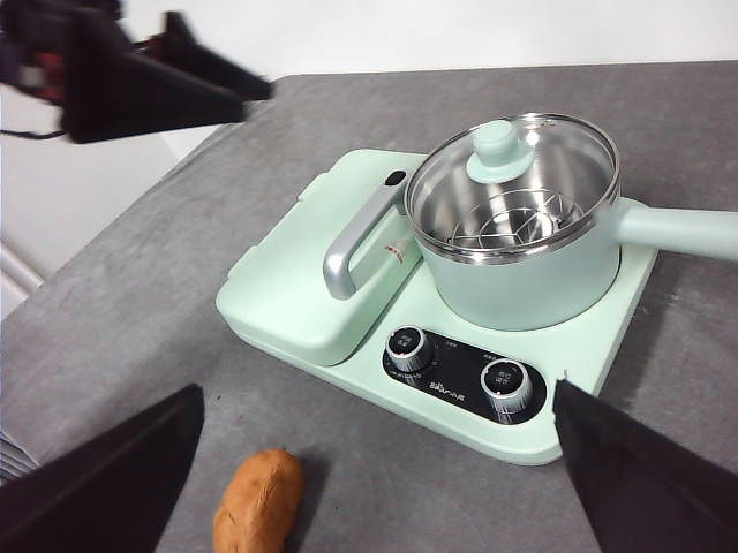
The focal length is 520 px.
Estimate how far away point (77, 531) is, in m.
0.079
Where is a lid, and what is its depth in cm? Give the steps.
Position in the image: (516, 187)
Edges: (411, 218), (619, 156)
Size in pixels = √((619 - 411)² + (218 - 156)²) = 217 px
True size ≈ 15.4 cm
Distance from the camera = focal length · true size / size in pixels = 520 · 15.4 / 217 = 36.9 cm
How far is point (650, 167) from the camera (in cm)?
54.9
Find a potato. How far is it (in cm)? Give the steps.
Position in the image: (255, 517)
Edges: (225, 492), (295, 516)
Size in pixels = √((295 - 225)² + (516 - 492)²) = 74 px
True size ≈ 5.8 cm
Distance from the camera = focal length · true size / size in pixels = 520 · 5.8 / 74 = 40.8 cm
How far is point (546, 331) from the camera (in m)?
0.397
